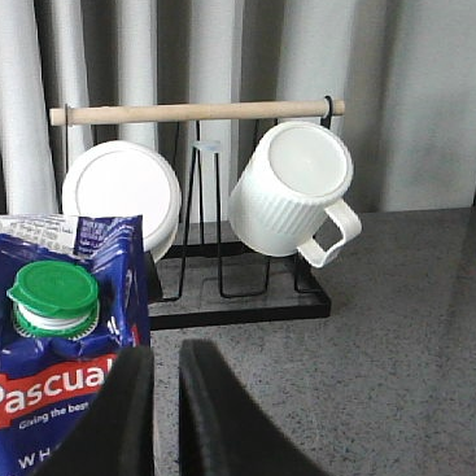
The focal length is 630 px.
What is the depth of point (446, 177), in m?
0.77
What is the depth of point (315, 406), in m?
0.46
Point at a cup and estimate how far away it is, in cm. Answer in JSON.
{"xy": [292, 183], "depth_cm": 48.3}
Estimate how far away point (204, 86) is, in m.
0.67
